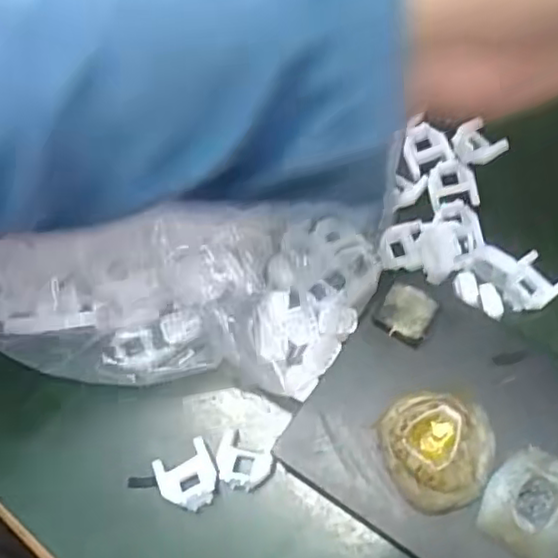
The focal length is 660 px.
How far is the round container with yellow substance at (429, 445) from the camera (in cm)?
23.4
